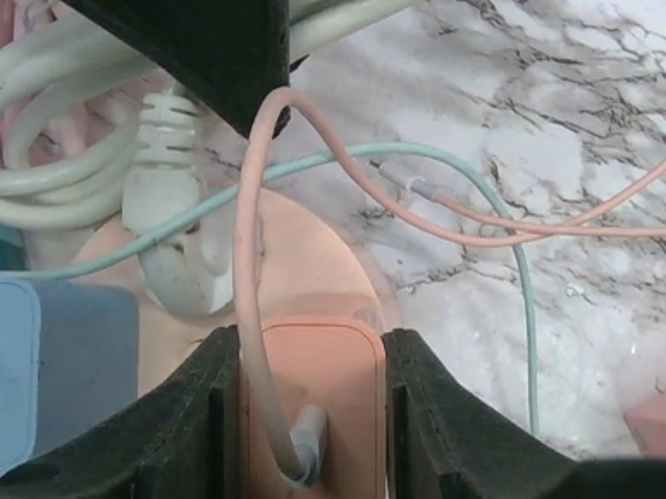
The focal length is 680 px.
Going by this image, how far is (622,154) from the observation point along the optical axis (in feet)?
0.92

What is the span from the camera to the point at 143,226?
15.4 centimetres

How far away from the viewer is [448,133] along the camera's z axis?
280mm

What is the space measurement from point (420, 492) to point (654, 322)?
0.21m

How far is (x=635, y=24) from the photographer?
0.952 ft

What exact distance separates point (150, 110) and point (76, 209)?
39 mm

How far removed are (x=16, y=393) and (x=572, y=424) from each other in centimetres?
20.5

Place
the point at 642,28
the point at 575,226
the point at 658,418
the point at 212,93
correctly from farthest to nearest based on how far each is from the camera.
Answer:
the point at 642,28, the point at 575,226, the point at 658,418, the point at 212,93

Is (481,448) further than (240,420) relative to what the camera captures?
No

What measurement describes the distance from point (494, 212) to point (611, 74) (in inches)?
3.18

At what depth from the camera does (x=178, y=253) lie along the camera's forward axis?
0.513 ft

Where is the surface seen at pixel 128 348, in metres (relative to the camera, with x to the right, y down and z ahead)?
(-0.053, 0.025, 0.174)

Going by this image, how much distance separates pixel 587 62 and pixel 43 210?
0.742 ft

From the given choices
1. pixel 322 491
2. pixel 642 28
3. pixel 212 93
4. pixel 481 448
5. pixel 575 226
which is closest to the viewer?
pixel 481 448

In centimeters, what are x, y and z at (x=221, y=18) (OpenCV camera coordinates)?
(-2.3, -4.8, 14.0)

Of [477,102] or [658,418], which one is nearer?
[658,418]

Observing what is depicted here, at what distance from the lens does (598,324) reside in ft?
0.88

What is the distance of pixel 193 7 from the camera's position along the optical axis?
137mm

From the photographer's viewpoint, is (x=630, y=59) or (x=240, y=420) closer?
(x=240, y=420)

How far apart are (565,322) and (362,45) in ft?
0.46

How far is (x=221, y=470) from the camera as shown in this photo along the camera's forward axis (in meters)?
0.11

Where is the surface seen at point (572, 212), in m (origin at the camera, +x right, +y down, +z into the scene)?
(0.099, -0.015, 0.276)

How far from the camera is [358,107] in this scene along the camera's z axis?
28.0 cm
